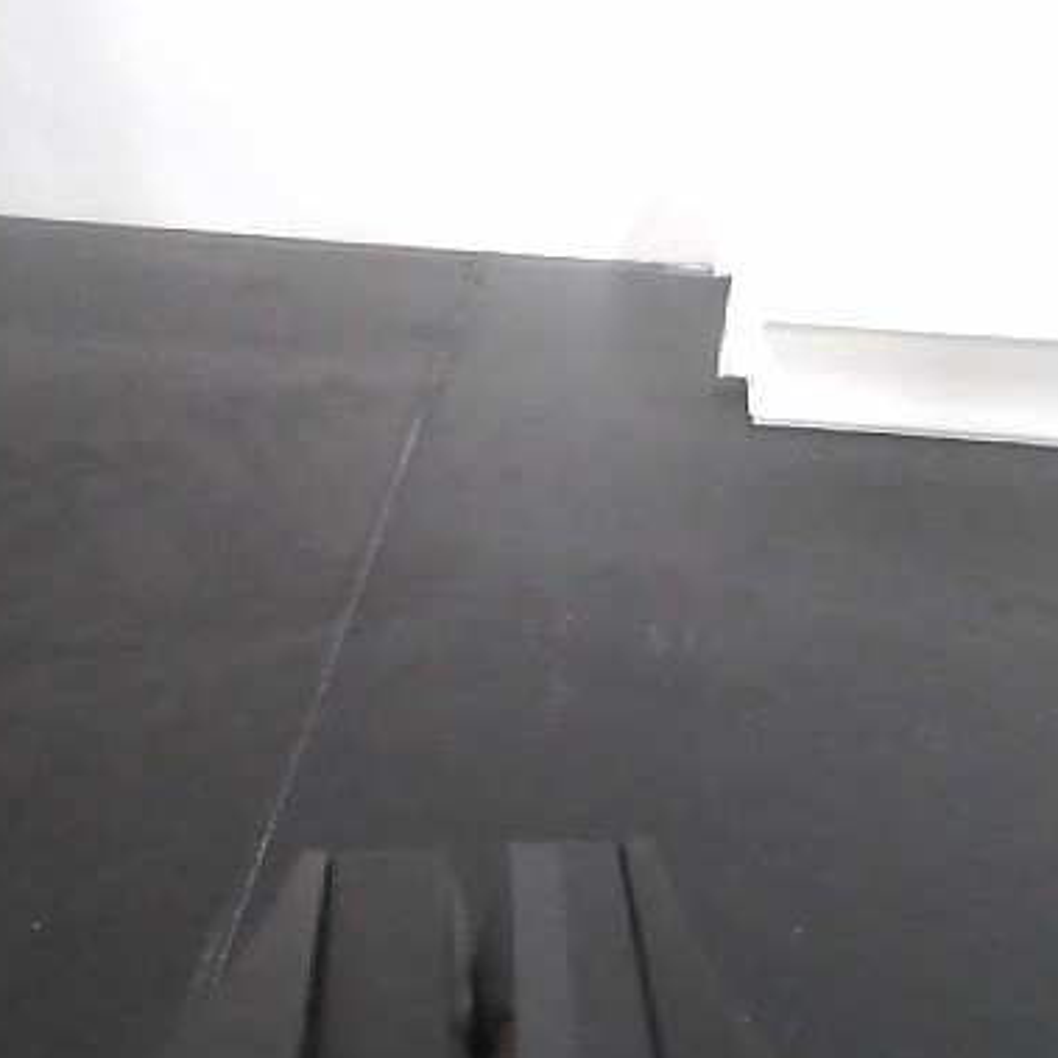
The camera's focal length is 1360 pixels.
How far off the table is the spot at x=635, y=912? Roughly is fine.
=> 168mm
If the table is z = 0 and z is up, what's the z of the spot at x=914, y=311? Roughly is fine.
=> 60mm
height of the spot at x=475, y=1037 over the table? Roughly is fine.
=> 167mm
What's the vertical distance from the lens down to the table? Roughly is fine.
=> 239mm
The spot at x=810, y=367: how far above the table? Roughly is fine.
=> 29mm
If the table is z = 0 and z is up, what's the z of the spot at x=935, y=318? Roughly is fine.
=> 58mm
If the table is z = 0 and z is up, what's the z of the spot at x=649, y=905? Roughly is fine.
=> 167mm
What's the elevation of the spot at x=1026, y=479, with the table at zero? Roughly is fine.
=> 0mm
